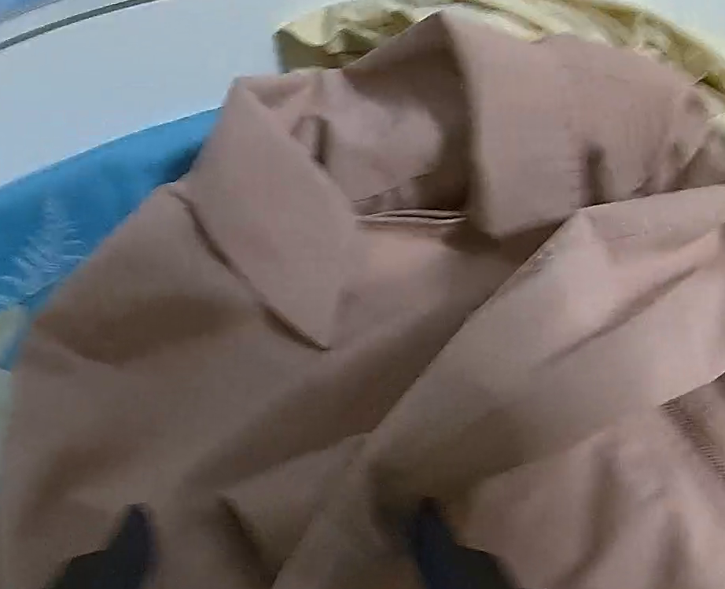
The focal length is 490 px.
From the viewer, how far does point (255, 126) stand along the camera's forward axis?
0.723 feet

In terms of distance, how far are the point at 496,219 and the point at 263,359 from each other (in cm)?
13.0

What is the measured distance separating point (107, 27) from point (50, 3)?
0.131 ft

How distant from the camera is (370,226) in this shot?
9.62 inches

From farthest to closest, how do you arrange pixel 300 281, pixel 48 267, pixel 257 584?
pixel 48 267 → pixel 300 281 → pixel 257 584

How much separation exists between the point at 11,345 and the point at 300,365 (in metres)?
0.16

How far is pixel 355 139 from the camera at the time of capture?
0.774 feet

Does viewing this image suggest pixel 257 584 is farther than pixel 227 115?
No

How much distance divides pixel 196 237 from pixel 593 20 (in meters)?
0.31

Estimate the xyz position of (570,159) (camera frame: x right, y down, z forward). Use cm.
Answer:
(10.7, -7.1, 22.3)

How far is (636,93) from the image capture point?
0.23m

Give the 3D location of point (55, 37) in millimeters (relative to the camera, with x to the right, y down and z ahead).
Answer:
(-168, -164, 215)

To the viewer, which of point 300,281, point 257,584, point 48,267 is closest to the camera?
point 257,584

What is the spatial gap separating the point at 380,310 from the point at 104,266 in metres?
0.12

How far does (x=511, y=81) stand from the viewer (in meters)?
0.21

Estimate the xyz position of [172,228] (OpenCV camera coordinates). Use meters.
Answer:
(-0.085, -0.032, 0.208)

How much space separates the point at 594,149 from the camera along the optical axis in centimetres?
22.4

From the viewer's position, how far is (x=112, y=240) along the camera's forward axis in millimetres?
197

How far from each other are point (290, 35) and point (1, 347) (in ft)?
0.86

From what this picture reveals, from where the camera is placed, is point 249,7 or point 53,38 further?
point 249,7

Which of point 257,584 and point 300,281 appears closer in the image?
point 257,584

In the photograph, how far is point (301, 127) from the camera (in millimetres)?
240

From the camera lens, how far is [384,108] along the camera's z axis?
24.2 centimetres
